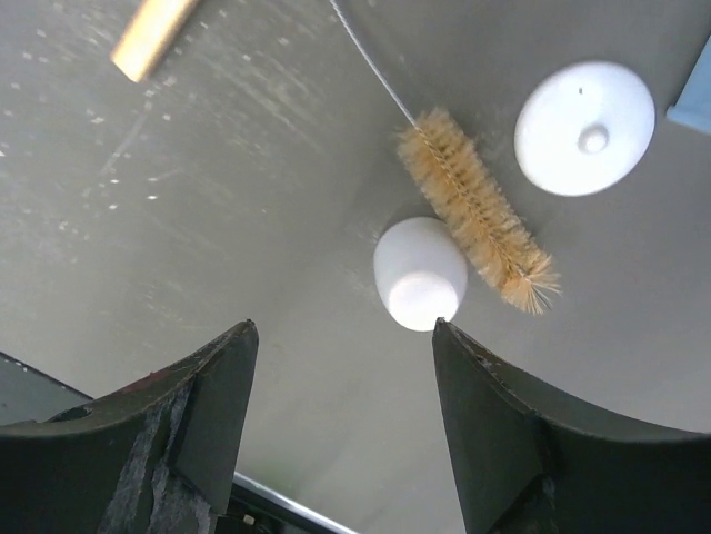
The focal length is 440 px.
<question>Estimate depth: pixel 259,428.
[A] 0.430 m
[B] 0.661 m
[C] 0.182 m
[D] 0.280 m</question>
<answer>[D]</answer>
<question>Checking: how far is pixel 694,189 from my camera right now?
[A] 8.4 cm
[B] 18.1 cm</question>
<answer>[B]</answer>
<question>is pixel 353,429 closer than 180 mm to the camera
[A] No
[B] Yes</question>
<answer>[A]</answer>
